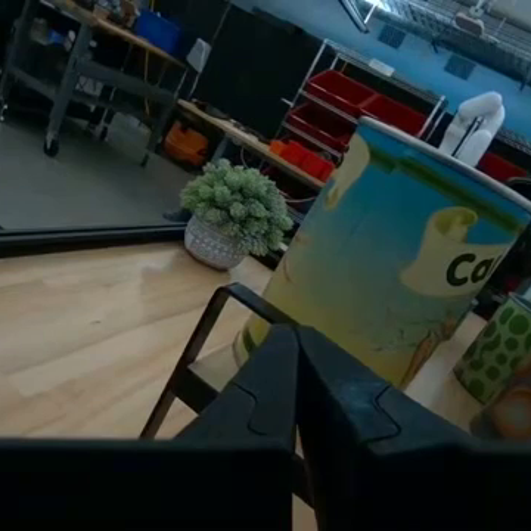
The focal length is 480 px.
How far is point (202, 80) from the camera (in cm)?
395.6
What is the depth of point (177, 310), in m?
0.514
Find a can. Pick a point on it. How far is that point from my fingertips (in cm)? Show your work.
Where the fingertips would meet: pixel (302, 353), depth ≈ 11.0 cm
Can: pixel (413, 223), depth ≈ 14.3 cm
Forward = object depth − fingertip depth = 14.3 − 11.0 = 3.3 cm
Right of the fingertips ≈ 3.6 cm
Down from the fingertips ≈ -3.3 cm
Total distance = √(forward² + right² + down²) = √(3.3² + 3.6² + (-3.3)²) = 5.9 cm
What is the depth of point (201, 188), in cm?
63.3
